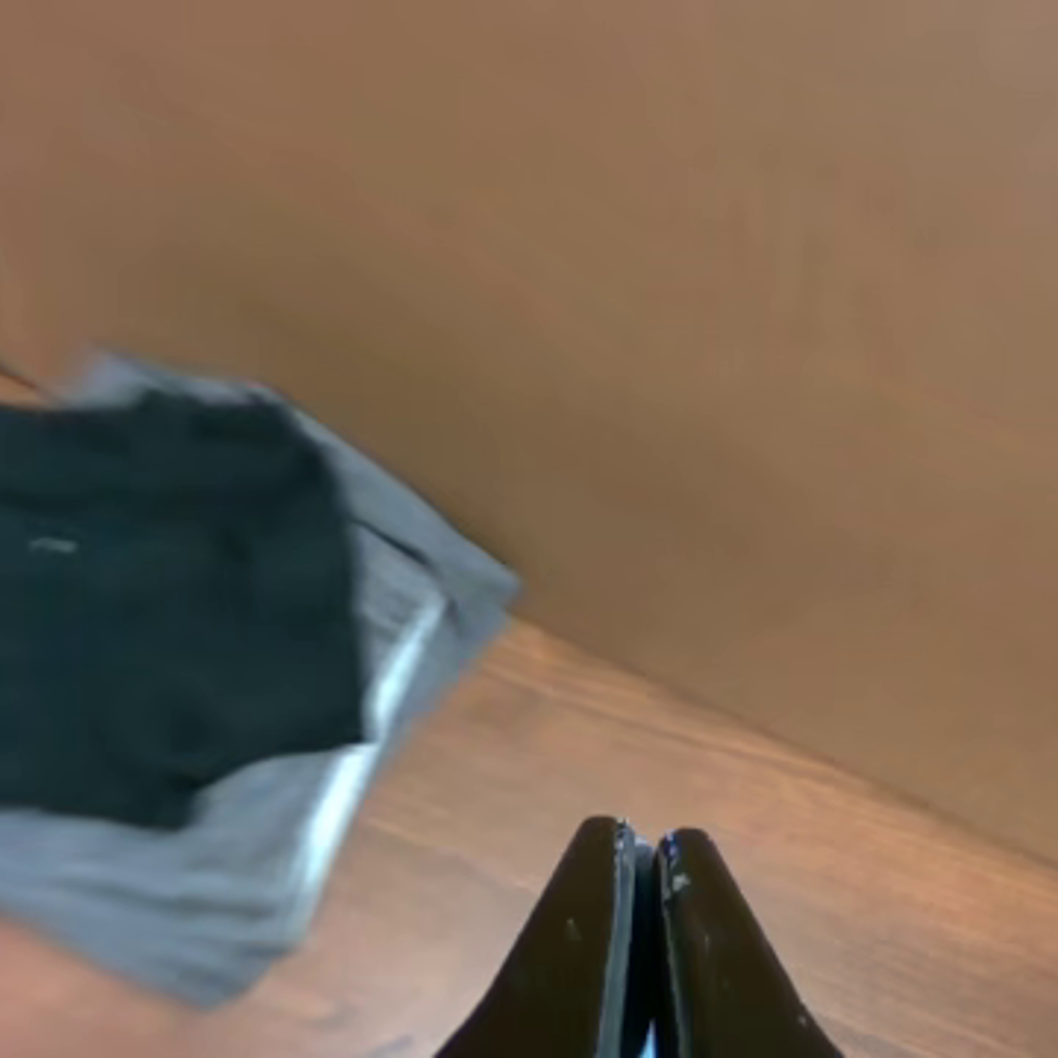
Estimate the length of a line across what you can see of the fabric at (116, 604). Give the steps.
Physical span ≈ 19.1 cm
Endpoints: (111, 817), (121, 406)
Span in the image = √((121 - 111)² + (817 - 406)²) = 411 px
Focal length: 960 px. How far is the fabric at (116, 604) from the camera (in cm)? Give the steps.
Depth = focal length × physical span / span in the image = 960 × 19.1 / 411 = 44.6 cm
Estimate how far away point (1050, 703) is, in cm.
53.7
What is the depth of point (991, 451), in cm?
42.2
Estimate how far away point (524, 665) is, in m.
0.610
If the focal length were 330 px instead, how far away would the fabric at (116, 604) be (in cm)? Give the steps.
Depth = focal length × physical span / span in the image = 330 × 19.1 / 411 = 15.3 cm
